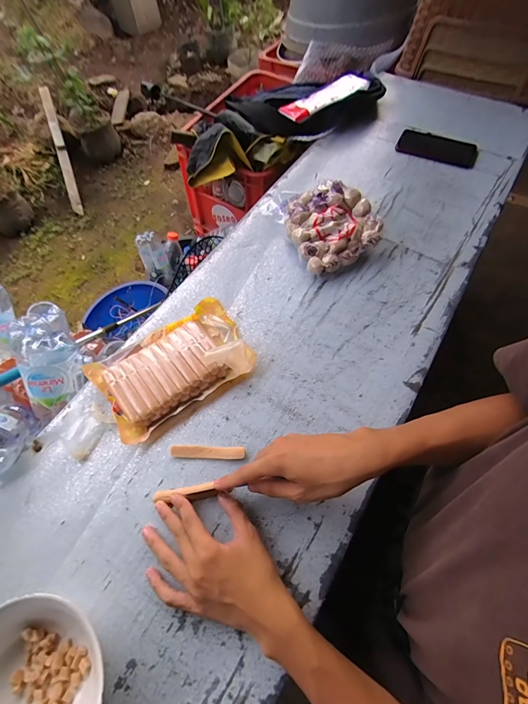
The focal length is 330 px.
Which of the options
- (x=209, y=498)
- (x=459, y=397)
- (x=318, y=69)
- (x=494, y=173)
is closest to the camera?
(x=209, y=498)

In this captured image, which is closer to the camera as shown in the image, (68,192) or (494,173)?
(494,173)

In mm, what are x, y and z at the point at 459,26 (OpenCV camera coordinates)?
(436, -728, 748)

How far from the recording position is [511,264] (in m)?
1.482

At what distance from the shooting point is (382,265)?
1.911 feet

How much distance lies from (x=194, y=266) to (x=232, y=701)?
2.547 feet

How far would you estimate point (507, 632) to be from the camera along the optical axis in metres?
0.209

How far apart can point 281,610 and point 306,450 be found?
154 mm

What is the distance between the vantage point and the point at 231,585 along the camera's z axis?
1.098 ft

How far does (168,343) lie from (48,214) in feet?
7.023

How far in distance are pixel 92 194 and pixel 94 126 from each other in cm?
39.2

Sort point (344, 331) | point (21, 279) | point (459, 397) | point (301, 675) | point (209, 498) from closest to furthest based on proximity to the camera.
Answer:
point (301, 675)
point (209, 498)
point (344, 331)
point (459, 397)
point (21, 279)

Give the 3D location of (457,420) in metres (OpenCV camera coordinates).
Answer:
(0.213, 0.075, 0.368)

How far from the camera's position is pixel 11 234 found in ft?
6.466

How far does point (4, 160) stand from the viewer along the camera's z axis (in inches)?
83.17

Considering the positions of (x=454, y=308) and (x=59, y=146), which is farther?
(x=59, y=146)

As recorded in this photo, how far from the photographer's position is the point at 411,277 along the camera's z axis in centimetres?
57.1

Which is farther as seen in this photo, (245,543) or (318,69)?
(318,69)

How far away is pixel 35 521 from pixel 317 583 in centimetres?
34.5

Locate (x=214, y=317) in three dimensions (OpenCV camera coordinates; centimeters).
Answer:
(-7.7, -5.3, 51.8)

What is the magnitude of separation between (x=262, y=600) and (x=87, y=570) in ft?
0.682

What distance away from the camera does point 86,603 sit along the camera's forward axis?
36.8 cm

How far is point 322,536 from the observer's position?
392mm
